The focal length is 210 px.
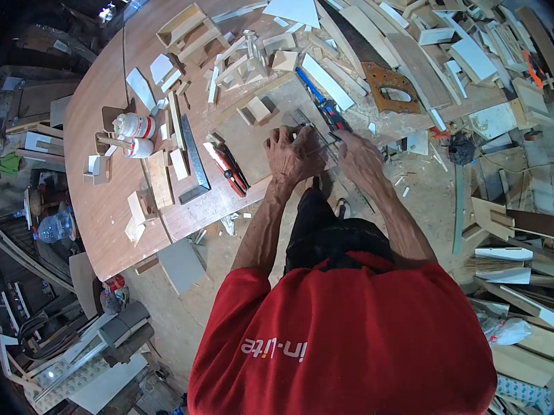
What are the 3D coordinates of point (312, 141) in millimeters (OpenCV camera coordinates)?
(79, -150, 463)

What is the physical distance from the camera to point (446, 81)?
1.177 feet

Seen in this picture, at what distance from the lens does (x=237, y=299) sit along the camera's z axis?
0.31 m

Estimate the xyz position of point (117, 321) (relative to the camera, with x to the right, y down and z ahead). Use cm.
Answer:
(-171.6, 118.1, 153.6)

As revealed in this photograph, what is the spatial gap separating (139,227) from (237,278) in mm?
543

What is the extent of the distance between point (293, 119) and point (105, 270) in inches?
44.30

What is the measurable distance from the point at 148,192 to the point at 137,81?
1.481ft

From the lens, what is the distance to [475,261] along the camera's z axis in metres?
1.05

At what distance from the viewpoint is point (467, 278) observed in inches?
42.72

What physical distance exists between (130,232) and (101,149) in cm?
37.4

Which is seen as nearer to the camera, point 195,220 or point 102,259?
point 195,220

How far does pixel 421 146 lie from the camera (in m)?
1.00

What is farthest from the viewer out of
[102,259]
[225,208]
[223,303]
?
[102,259]

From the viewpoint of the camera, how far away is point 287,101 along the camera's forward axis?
47.1cm

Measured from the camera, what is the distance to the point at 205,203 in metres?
0.58

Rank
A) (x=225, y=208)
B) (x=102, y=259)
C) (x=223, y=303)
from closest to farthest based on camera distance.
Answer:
(x=223, y=303) < (x=225, y=208) < (x=102, y=259)

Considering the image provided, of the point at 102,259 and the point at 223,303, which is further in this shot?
the point at 102,259

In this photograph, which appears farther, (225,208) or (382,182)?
(225,208)

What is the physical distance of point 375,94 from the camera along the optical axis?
397mm

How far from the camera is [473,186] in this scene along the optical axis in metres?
0.99

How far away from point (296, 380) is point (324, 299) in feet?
0.39

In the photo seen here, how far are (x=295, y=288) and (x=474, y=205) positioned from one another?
58.74 inches

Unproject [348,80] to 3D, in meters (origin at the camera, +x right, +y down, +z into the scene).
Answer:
(0.172, -0.319, 0.438)
